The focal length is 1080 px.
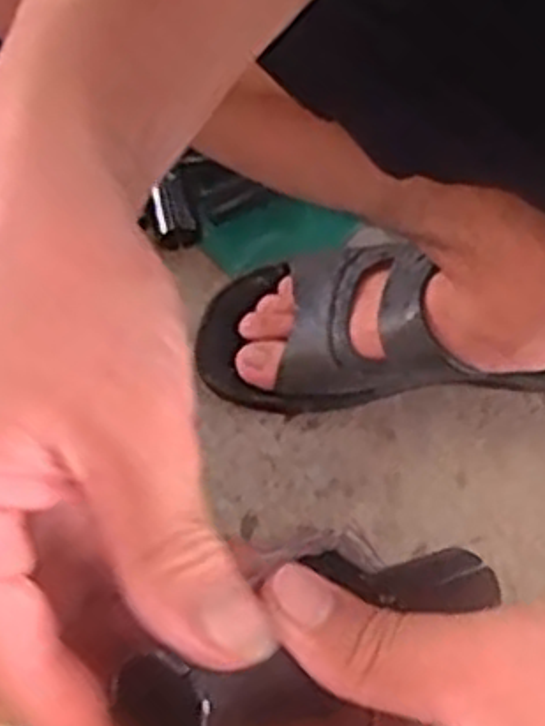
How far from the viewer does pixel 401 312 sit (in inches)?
26.89

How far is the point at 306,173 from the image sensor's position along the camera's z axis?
501 millimetres

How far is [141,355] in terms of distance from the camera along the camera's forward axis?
251mm

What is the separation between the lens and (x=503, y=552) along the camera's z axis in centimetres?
69.2

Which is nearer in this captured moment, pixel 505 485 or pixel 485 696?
pixel 485 696

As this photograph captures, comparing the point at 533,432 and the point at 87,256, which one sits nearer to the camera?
the point at 87,256

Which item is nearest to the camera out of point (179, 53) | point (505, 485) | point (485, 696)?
point (485, 696)

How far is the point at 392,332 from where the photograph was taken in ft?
2.246

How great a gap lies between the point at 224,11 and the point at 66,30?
0.209 ft

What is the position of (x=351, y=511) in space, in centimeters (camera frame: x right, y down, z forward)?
(5.3, 9.9, 70.6)

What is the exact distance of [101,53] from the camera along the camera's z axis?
11.19 inches

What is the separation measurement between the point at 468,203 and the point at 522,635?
1.207 feet

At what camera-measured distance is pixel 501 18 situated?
1.651 feet

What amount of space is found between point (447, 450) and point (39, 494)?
1.640ft

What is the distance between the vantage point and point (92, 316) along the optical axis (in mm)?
252

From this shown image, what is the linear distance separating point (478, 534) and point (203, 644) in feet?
1.595

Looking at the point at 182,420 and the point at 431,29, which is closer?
the point at 182,420

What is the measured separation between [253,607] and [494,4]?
354 mm

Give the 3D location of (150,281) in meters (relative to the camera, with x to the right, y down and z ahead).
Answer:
(-0.028, -0.019, 0.260)

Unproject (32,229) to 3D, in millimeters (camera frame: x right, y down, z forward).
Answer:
(-54, -30, 254)

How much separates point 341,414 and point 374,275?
0.314ft

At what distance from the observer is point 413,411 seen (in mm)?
734

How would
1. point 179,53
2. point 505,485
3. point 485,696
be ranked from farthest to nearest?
point 505,485
point 179,53
point 485,696
